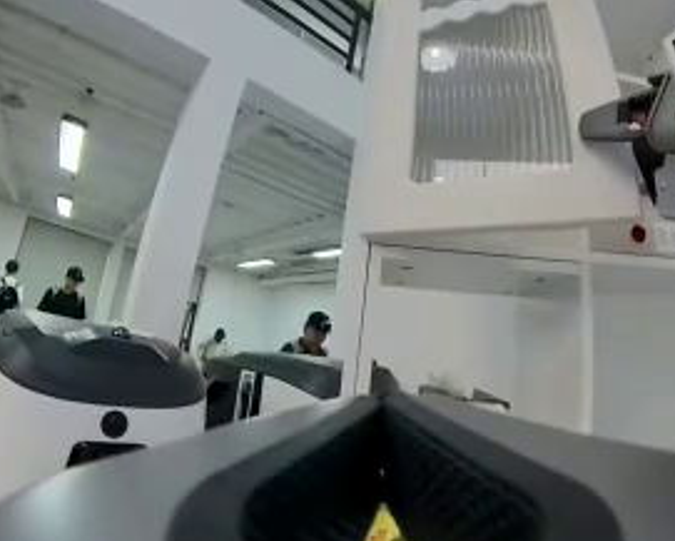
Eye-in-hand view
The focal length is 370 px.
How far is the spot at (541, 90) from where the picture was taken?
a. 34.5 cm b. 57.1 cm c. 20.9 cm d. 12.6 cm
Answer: a
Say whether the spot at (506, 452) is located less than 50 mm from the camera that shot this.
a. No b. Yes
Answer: a
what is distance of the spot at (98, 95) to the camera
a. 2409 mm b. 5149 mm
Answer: a
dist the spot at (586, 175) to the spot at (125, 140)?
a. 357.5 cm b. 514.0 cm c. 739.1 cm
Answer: a
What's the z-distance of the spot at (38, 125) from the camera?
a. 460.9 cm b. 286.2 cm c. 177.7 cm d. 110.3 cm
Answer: b
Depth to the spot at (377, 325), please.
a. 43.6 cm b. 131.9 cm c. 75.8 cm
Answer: a
